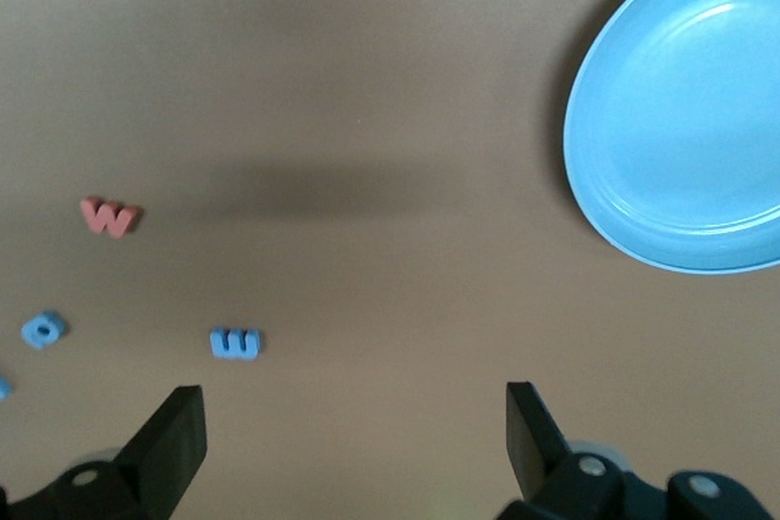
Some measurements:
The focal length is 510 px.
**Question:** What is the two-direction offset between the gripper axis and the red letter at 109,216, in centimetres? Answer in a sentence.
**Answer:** To line the gripper up with the red letter at 109,216 in its own frame, it should move 18.0 centimetres to the left and 3.0 centimetres up.

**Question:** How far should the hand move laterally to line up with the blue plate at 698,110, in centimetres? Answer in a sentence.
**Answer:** Seen from the wrist camera, the blue plate at 698,110 is offset from the fingertips by 18.9 centimetres to the right.

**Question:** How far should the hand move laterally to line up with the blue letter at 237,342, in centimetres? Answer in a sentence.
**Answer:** Seen from the wrist camera, the blue letter at 237,342 is offset from the fingertips by 10.4 centimetres to the left.

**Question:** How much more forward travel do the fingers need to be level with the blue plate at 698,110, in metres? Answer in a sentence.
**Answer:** Ignoring sideways offset, the blue plate at 698,110 is ahead of the fingertips along the gripper's axis by 0.138 metres.

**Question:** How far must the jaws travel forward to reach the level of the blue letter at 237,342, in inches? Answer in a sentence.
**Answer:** Along the tool axis, the blue letter at 237,342 sits beyond the tool tip by 8.7 inches.

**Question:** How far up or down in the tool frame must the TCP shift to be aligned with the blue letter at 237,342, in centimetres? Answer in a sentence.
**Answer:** The up/down offset of the blue letter at 237,342 from the tool axis, in the gripper's own frame, is 7.1 centimetres down.

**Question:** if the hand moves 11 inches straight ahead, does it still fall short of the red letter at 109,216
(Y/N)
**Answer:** N

